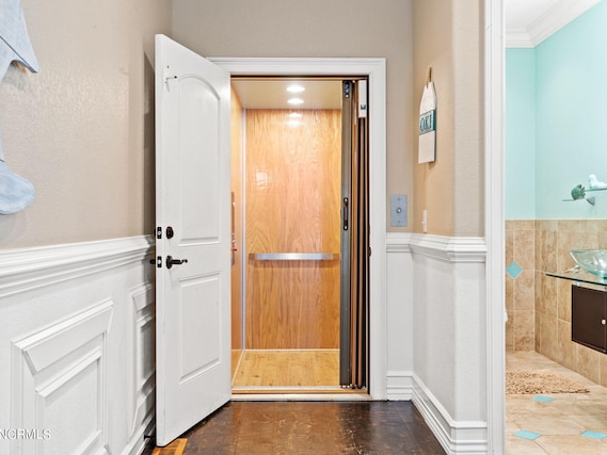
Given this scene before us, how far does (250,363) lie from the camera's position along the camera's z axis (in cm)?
427

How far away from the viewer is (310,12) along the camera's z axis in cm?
325

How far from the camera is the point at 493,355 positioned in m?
2.40

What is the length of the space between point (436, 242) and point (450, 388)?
71 centimetres

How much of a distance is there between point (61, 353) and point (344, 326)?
7.35ft

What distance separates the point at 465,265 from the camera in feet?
8.04

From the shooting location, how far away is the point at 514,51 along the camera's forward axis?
4587 millimetres

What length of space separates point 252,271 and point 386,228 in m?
1.87

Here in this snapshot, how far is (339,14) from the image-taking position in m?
3.26

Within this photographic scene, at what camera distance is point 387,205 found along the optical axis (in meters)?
3.28

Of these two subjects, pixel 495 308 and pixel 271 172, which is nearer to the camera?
pixel 495 308

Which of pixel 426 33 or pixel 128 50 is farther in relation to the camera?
pixel 426 33

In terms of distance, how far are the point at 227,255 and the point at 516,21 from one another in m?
3.15

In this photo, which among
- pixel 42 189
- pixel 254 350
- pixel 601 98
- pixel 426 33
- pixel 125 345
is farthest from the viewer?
pixel 254 350

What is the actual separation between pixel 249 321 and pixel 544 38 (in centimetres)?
351

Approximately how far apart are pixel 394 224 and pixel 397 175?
0.30 metres

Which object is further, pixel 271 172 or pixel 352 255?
pixel 271 172

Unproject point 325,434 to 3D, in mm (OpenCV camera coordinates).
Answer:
(115, 1064, 2713)

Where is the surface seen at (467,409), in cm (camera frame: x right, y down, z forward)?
(76, 85, 245)

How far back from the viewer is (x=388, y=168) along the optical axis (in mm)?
3263

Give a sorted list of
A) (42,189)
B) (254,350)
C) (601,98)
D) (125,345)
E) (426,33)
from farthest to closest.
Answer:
(254,350) > (601,98) > (426,33) > (125,345) > (42,189)

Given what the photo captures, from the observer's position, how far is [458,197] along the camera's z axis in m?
2.46

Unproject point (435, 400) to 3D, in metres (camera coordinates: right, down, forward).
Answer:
(0.69, 0.90, 2.75)
